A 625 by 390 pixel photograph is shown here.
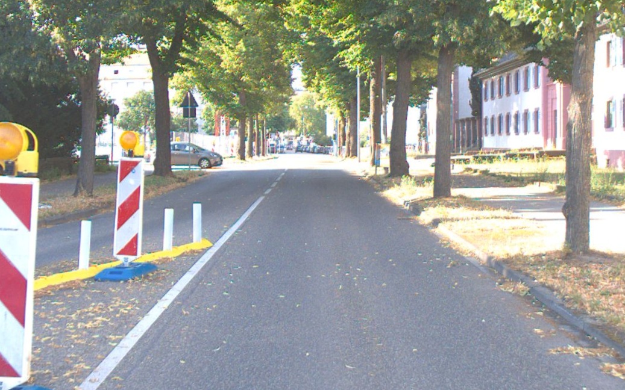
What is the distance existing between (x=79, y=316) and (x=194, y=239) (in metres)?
6.89

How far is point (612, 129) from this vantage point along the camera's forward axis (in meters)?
49.4

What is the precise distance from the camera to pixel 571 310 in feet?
28.4

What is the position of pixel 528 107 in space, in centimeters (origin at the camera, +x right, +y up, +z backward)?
(1532, 593, -6843)

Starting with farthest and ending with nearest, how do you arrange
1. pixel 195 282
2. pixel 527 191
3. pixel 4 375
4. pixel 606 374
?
pixel 527 191
pixel 195 282
pixel 606 374
pixel 4 375

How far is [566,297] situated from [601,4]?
358cm

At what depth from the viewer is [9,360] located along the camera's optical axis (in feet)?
17.5

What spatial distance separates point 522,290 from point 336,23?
121 ft

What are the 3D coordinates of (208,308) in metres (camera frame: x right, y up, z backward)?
(-0.95, -0.98, -9.00)

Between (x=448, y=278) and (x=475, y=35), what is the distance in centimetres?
1144

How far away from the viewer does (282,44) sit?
68618mm

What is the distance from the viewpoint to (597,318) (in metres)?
8.19

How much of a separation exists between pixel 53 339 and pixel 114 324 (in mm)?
685

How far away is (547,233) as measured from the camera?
578 inches

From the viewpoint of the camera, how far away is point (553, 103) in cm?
6285

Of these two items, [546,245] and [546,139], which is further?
[546,139]

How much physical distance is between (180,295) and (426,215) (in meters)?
10.1

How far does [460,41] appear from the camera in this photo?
69.9 feet

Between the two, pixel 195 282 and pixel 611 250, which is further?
pixel 611 250

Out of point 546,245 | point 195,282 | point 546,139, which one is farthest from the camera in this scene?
point 546,139

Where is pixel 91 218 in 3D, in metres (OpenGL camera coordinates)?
(-4.66, -0.47, -20.82)

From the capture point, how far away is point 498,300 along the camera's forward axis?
9590mm

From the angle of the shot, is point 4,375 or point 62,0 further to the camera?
point 62,0
